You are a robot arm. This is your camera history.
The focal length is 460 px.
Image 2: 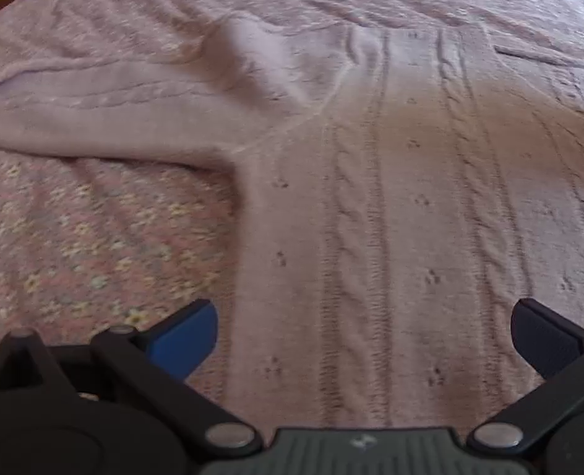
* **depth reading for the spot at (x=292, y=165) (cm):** 26
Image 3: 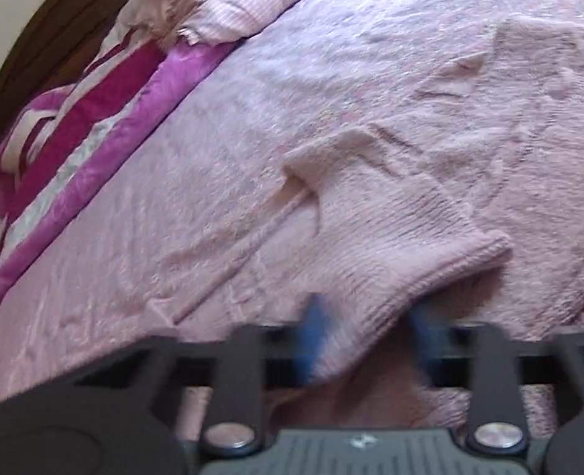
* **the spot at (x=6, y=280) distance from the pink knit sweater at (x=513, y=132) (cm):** 130
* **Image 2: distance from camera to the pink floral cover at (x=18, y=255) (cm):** 23
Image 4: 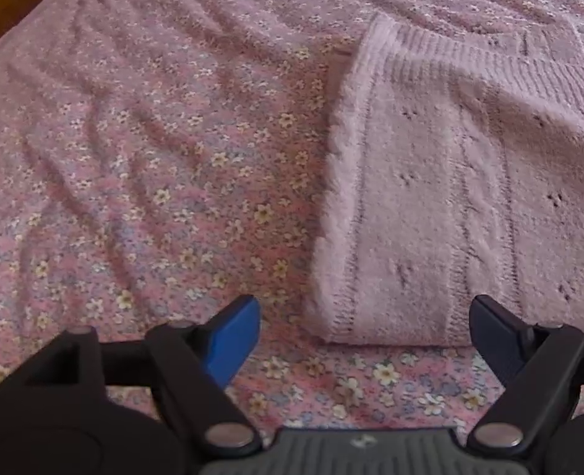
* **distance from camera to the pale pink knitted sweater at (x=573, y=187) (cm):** 20
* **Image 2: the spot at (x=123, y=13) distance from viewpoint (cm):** 46
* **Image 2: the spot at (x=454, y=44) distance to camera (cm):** 36
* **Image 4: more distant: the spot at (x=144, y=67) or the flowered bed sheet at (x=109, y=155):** spot at (x=144, y=67)
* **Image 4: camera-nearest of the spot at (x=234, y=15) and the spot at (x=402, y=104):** spot at (x=402, y=104)
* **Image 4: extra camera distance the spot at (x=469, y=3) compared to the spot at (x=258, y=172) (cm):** 8
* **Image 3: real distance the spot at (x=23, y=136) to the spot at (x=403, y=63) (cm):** 159
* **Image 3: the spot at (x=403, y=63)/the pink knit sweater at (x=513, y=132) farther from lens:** spot at (x=403, y=63)
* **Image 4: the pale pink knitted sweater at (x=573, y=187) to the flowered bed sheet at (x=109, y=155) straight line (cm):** 30
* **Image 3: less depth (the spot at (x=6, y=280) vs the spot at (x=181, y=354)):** spot at (x=181, y=354)
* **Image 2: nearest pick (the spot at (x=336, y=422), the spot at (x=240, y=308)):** spot at (x=336, y=422)
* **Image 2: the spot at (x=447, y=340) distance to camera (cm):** 19
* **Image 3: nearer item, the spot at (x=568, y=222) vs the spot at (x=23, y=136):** spot at (x=568, y=222)
